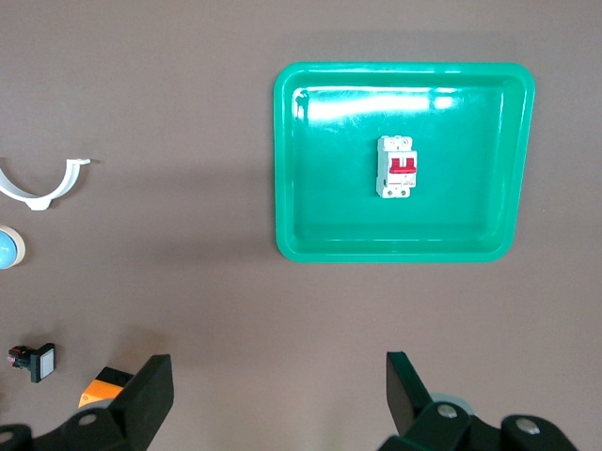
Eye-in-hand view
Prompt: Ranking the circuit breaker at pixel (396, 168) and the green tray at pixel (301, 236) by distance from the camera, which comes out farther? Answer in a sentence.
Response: As for the circuit breaker at pixel (396, 168) and the green tray at pixel (301, 236), the farther away is the green tray.

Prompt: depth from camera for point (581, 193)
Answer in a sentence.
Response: Relative to the camera, point (581, 193) sits at a depth of 517 mm.

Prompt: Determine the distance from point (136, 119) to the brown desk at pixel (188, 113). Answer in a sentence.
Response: The brown desk at pixel (188, 113) lies at a distance from point (136, 119) of about 72 mm.

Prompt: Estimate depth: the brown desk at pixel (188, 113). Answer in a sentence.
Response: From where the picture was taken, the brown desk at pixel (188, 113) is about 491 mm away.

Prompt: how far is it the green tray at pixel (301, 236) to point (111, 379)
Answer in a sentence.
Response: Point (111, 379) lies at a distance from the green tray at pixel (301, 236) of about 377 mm.

